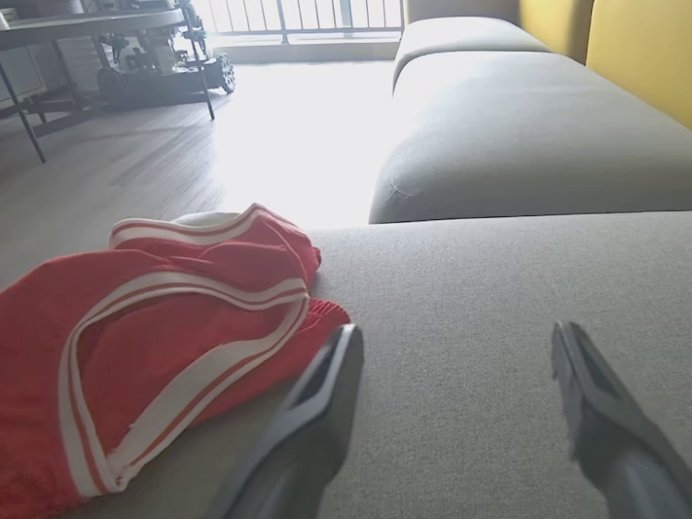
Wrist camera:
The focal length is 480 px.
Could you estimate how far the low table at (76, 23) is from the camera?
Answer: 1982 millimeters
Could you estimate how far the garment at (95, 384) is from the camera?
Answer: 278 millimeters
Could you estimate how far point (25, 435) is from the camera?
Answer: 263 millimeters
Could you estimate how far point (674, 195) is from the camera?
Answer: 594 millimeters
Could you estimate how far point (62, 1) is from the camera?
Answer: 2496 millimeters
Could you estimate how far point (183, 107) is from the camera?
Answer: 2631 millimeters
